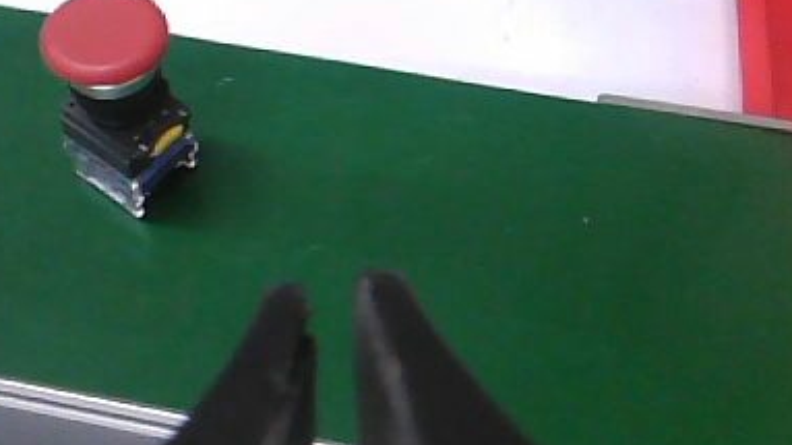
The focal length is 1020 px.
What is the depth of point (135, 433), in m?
0.311
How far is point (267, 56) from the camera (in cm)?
39.3
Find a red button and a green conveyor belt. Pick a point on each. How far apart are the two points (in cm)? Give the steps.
Red button: at (102, 40), depth: about 29.7 cm
Green conveyor belt: at (613, 259), depth: about 34.0 cm
Gap in the image plane: about 17.6 cm
Depth gap = 34.0 - 29.7 = 4.3 cm
Total distance = sqrt(gap in the image plane^2 + depth gap^2) = sqrt(17.6^2 + 4.3^2) = 18.1 cm
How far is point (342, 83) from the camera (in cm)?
38.6
